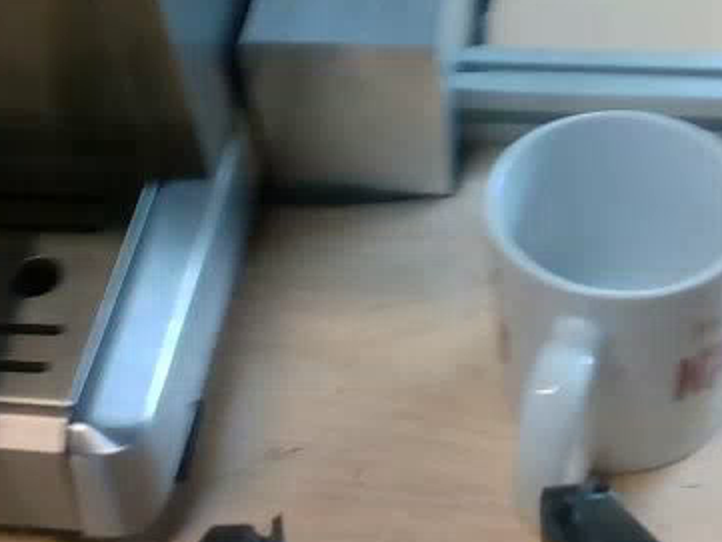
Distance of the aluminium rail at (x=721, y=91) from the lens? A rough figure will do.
Estimated at 50cm.
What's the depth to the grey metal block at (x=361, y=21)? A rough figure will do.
Maybe 47cm.
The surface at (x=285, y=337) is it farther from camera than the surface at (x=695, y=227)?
Yes
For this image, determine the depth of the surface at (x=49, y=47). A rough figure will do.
Maybe 43cm.
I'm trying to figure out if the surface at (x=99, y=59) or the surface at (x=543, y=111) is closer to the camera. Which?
Going with the surface at (x=99, y=59).
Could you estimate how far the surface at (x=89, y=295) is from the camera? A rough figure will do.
42cm.
